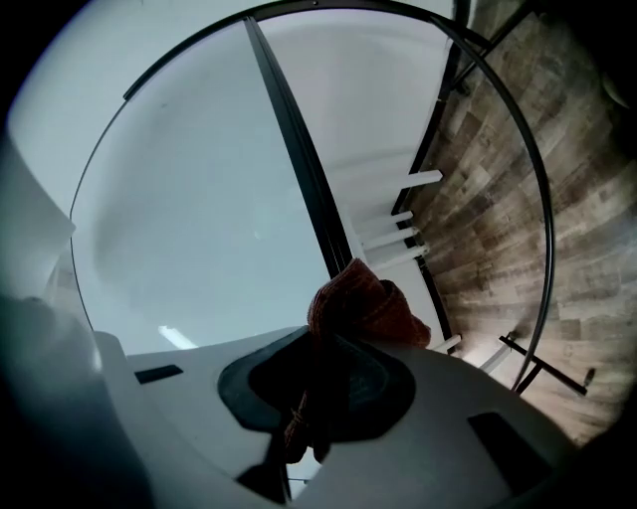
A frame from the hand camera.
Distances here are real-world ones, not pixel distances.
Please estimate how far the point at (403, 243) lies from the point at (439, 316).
71.4 cm

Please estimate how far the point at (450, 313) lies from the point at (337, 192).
129.3 cm

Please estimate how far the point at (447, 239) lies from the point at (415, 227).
34.9 cm

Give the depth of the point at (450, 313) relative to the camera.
94.0 cm

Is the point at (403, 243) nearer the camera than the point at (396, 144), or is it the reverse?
the point at (396, 144)

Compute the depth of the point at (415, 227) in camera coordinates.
118.5 cm

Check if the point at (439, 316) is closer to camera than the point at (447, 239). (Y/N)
N

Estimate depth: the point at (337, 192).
95.7 cm

